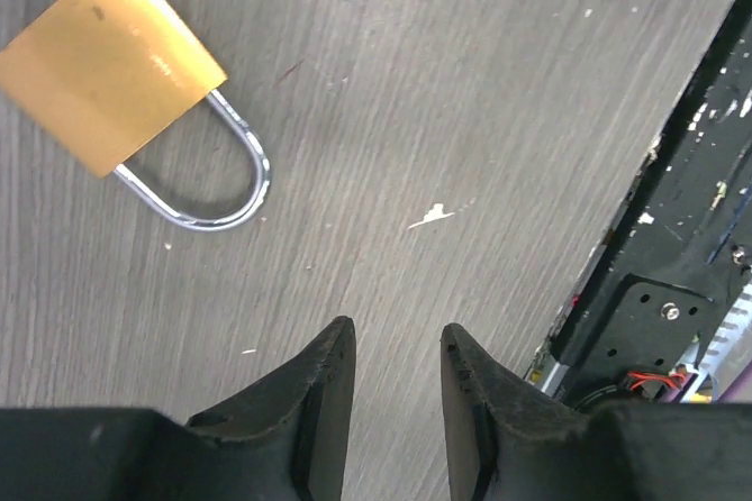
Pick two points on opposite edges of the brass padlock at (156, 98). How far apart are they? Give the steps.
Physical size ~ 6.6 cm
Edges: (90, 171), (204, 47)
Size in pixels = sqrt((204 - 90)**2 + (171 - 47)**2) = 168 px
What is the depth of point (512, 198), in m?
0.250
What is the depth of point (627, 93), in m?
0.238
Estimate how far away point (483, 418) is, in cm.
7.5
